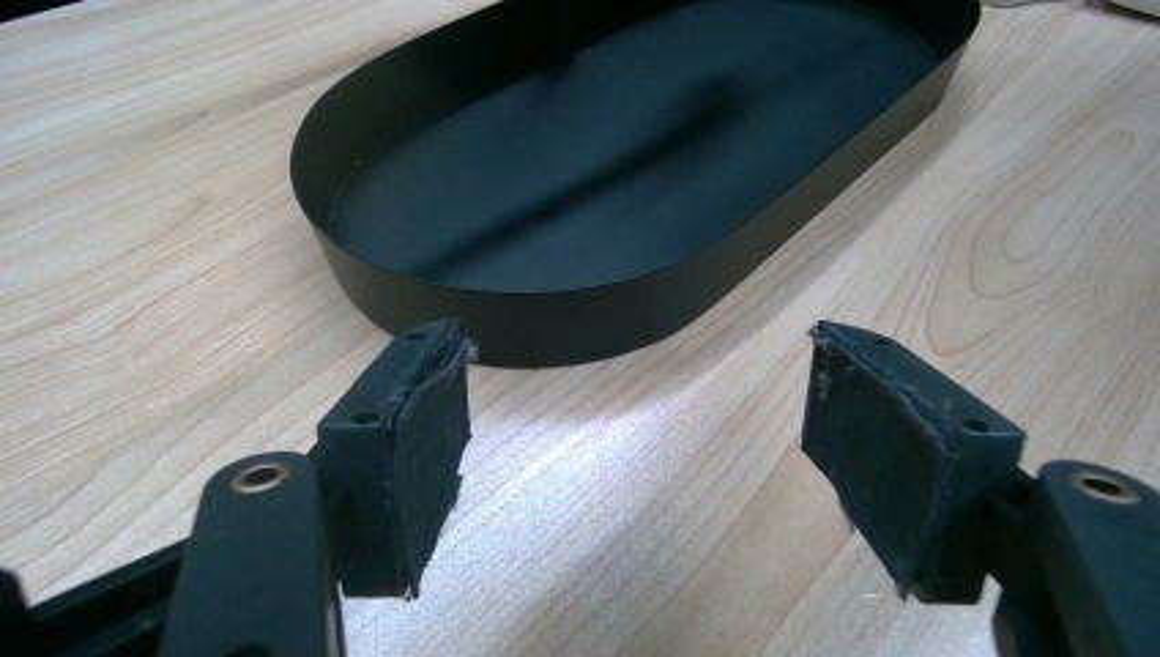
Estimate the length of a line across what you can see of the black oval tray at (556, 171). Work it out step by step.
Actual size: about 17.9 cm
Opposite edges: (294, 183), (849, 183)
Size in the image = 849 - 294 = 555 px
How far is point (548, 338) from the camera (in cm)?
15.4
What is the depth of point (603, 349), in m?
0.162
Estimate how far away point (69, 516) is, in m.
0.140
